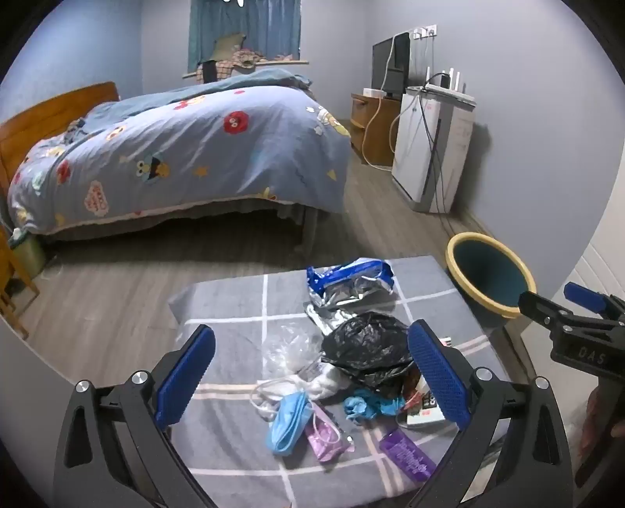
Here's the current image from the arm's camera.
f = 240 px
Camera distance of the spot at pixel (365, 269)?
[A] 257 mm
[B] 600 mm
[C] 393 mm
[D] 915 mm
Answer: C
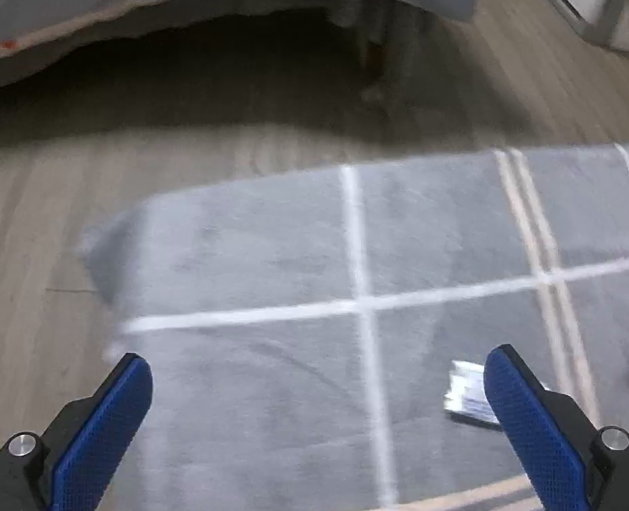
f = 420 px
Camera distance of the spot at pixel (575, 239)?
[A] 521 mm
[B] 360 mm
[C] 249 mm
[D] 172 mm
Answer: C
